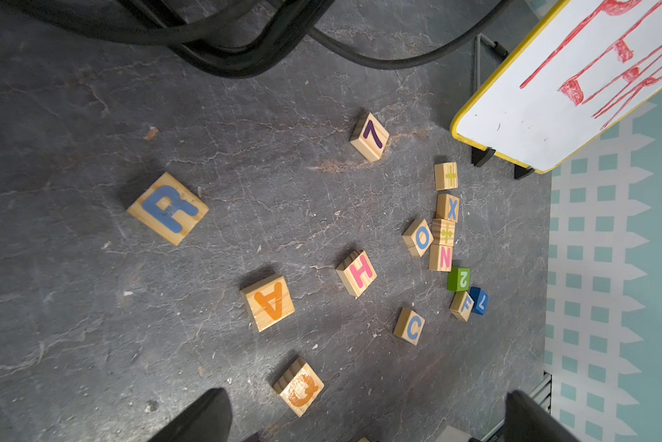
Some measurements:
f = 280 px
[request] Describe the move, relative to the hand, that would put the fingertips at the block at pixel <168, 208>. No need to be exact.
[reply] 115mm to the left, 32mm up and 95mm forward to reach the block at pixel <168, 208>.
